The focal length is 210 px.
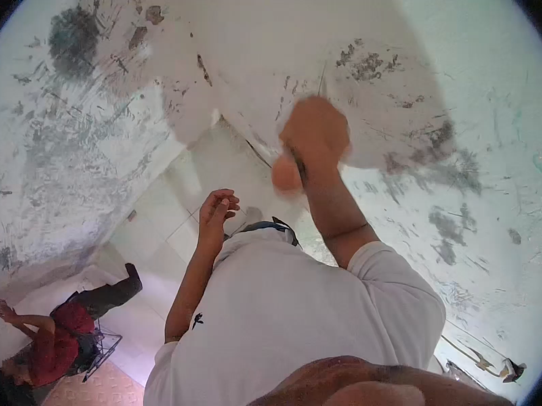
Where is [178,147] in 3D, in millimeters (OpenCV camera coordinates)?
(-599, -363, 1236)

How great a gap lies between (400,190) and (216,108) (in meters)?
1.201

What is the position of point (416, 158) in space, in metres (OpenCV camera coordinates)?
(0.226, -0.071, 0.263)

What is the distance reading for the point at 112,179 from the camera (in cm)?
82.5

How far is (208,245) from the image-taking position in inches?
15.47

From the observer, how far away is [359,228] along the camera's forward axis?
0.378 metres

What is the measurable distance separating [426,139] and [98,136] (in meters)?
0.906

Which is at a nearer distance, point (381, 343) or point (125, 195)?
point (381, 343)

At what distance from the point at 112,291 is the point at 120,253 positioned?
0.340 m

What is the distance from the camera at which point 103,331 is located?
116.5cm

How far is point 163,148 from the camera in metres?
1.055

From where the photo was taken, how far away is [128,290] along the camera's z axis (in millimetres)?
1277

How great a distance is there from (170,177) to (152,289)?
34.88 inches

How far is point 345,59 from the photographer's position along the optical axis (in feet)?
0.746

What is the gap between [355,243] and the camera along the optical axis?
36.6 cm

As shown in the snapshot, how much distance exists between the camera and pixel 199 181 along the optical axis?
137.2cm

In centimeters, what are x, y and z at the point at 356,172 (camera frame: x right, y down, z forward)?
(20.6, -7.5, 47.3)

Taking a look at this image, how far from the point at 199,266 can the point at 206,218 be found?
0.099 metres

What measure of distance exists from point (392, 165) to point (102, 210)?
1357 millimetres
